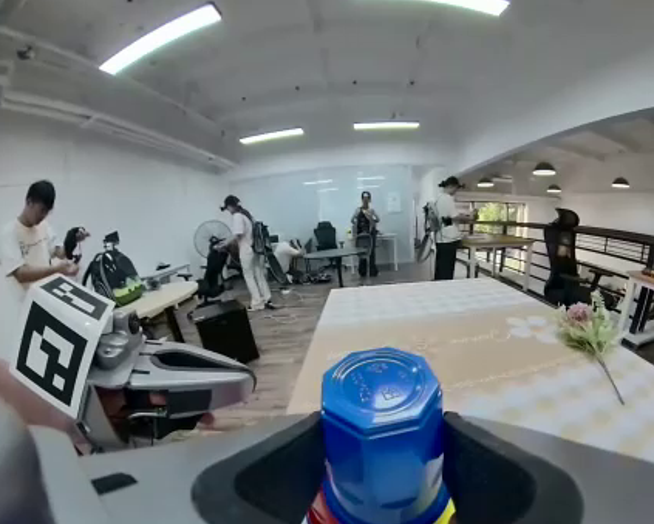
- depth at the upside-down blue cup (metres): 0.06
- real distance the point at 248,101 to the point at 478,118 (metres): 4.16
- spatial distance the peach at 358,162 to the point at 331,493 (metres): Not in frame.
